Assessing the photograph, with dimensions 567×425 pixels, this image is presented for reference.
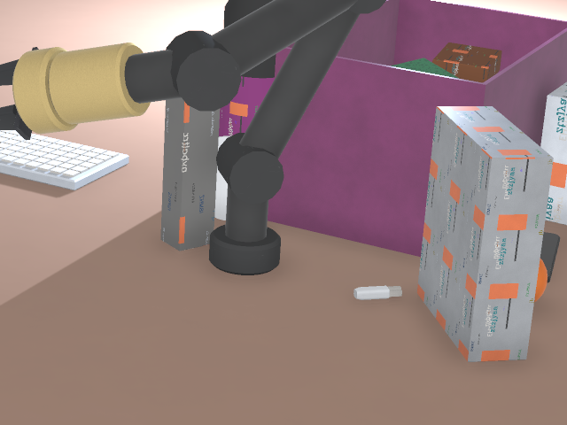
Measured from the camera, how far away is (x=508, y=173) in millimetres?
1398

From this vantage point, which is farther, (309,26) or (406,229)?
(406,229)

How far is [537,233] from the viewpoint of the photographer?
1429 millimetres

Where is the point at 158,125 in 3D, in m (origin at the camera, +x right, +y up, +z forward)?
(-0.183, 0.128, 2.138)

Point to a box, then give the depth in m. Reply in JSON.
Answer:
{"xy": [189, 175], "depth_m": 1.663}

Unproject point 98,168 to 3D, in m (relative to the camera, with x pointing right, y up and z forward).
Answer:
(-0.240, 0.057, 1.901)

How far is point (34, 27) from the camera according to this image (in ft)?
8.649

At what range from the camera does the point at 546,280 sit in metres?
1.583

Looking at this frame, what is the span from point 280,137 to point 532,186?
316 mm

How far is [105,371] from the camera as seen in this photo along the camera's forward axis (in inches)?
55.02

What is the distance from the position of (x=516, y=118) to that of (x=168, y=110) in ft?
1.390

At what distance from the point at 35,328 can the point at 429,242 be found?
427 mm

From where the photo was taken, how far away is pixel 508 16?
6.494 feet

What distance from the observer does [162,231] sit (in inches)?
67.42

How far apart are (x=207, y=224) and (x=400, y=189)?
0.229m

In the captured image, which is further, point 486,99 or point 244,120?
point 244,120

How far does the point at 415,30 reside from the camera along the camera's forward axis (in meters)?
2.046
